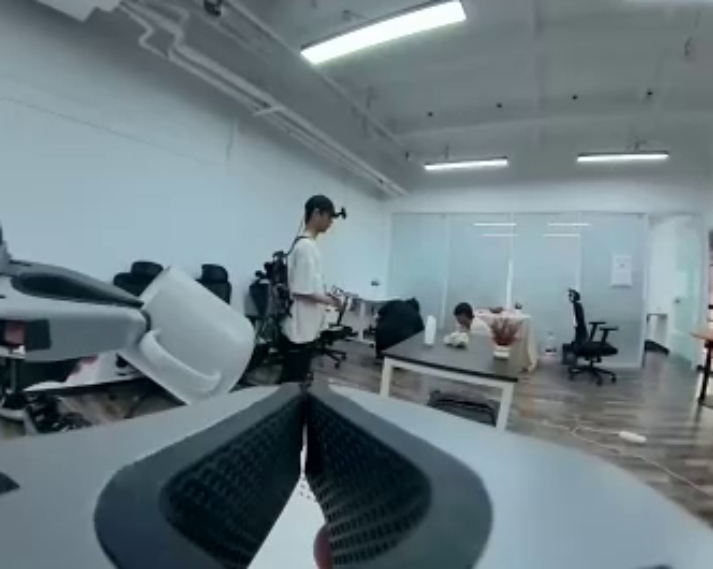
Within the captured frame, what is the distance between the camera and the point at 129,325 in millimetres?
179

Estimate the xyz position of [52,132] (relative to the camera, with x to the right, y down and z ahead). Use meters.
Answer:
(-2.110, -0.978, 1.503)

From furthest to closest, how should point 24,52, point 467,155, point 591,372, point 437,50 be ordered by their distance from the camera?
point 467,155, point 591,372, point 437,50, point 24,52

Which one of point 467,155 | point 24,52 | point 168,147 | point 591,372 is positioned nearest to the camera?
point 24,52

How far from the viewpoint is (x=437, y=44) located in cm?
273.8

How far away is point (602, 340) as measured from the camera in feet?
12.207

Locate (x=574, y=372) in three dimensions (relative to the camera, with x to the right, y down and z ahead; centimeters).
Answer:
(293.5, 126.7, 411.4)

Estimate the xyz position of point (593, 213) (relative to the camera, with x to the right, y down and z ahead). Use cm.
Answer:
(357.8, -90.5, 433.0)

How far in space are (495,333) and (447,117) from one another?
11.600 feet

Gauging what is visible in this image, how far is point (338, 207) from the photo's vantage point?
4.536m

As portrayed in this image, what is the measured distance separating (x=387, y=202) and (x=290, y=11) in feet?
12.662

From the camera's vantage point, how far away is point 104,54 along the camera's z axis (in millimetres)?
1641

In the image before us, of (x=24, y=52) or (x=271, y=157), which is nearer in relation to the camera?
(x=24, y=52)

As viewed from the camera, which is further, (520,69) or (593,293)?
(593,293)

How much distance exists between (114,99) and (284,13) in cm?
174.4

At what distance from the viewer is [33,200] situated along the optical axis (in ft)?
4.936

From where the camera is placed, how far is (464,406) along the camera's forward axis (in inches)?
106.66

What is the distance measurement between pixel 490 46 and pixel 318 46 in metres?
2.049

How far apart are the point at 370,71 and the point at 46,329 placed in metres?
4.073

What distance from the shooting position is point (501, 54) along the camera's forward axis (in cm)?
278.2

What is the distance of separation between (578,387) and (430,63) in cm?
414.7

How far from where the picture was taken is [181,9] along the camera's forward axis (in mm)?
1572
